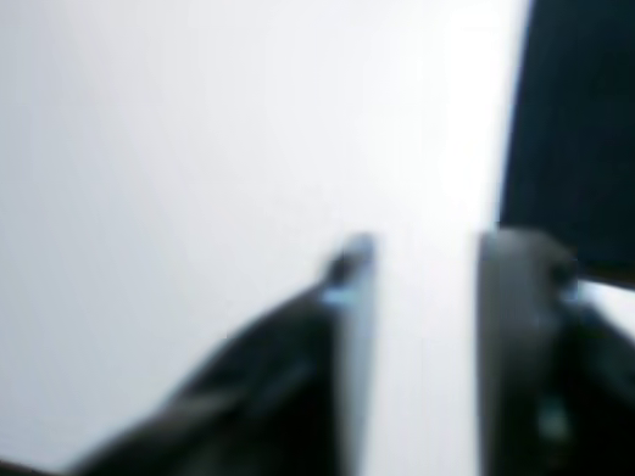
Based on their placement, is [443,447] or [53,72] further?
[53,72]

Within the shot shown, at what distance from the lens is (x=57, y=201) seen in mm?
256

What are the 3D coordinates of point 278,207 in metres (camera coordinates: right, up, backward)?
(-0.012, 0.010, -0.236)

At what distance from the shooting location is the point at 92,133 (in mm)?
263

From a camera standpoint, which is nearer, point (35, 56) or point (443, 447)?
point (443, 447)

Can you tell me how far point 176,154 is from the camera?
0.827ft

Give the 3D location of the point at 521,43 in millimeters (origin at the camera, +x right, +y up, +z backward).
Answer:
(72, 69, -235)

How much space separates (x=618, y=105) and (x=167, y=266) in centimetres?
16.4

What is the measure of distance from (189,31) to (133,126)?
0.04 metres

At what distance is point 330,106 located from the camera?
9.62 inches

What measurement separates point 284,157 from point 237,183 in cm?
1.9

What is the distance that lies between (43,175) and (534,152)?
174 mm

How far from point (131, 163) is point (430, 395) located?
0.14 m

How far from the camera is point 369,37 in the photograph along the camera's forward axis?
0.25 meters

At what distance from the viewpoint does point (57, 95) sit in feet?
0.89

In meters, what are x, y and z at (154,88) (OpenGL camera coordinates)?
(-0.057, 0.053, -0.263)

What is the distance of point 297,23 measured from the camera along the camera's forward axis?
258mm

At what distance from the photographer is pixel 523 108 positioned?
0.23 metres

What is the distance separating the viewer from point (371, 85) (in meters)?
0.24

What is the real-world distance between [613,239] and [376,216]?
8.0 cm
